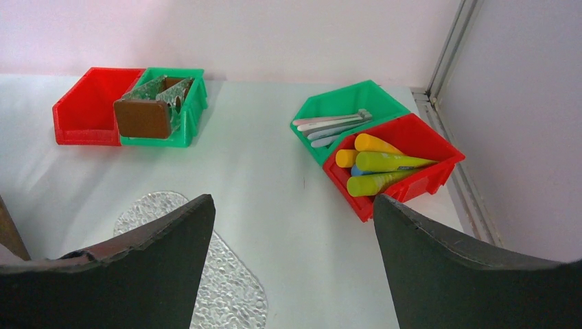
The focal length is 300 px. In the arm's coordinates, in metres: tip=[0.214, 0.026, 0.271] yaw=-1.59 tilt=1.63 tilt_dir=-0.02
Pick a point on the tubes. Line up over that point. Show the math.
Tubes: at (384, 162)
Spot straight below the gripper: below the image
Offset right in the image ≈ 0.125 m
Offset up in the image ≈ 0.204 m
Image right, in the arm's axes = (cos(yaw), sin(yaw)) = (cos(-1.59), sin(-1.59)) = (-0.019, -1.000)
Image up, in the arm's axes = (-sin(yaw), cos(yaw)) = (1.000, -0.019)
Move = offset right · image right + offset up · image up = 0.125 · (-0.019, -1.000) + 0.204 · (1.000, -0.019) = (0.202, -0.129) m
New position = tip + move = (0.214, 0.026) + (0.202, -0.129) = (0.416, -0.103) m
Distance to move = √(0.202² + (-0.129)²) = 0.240 m
Lined up already (within 0.02 m)? 0.240 ≥ 0.02, so no
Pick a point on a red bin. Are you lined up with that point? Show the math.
Red bin: at (439, 153)
Spot straight below the gripper: below the image
Offset right in the image ≈ 0.222 m
Offset up in the image ≈ 0.240 m
Image right, in the arm's axes = (cos(yaw), sin(yaw)) = (cos(-1.59), sin(-1.59)) = (-0.019, -1.000)
Image up, in the arm's axes = (-sin(yaw), cos(yaw)) = (1.000, -0.019)
Move = offset right · image right + offset up · image up = 0.222 · (-0.019, -1.000) + 0.240 · (1.000, -0.019) = (0.236, -0.227) m
New position = tip + move = (0.214, 0.026) + (0.236, -0.227) = (0.450, -0.201) m
Distance to move = √(0.236² + (-0.227)²) = 0.327 m
Lined up (within 0.02 m)? 0.327 ≥ 0.02, so no
